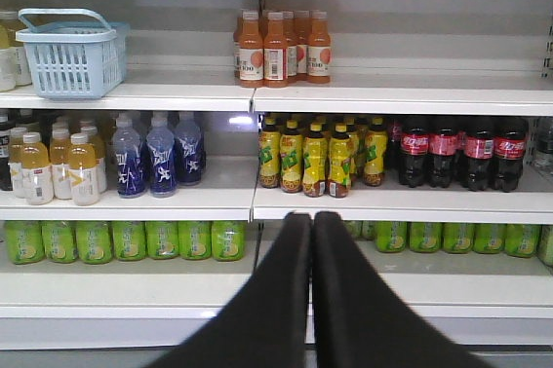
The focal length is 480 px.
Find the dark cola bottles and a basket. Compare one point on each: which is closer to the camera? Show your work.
Dark cola bottles: pixel (458, 151), depth: about 140.1 cm
Basket: pixel (71, 55), depth: about 107.6 cm
Compare the depths: 107.6 < 140.1
Closer to the camera: basket
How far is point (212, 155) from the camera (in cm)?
159.0
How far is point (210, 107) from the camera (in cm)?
117.0
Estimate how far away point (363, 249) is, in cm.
153.4
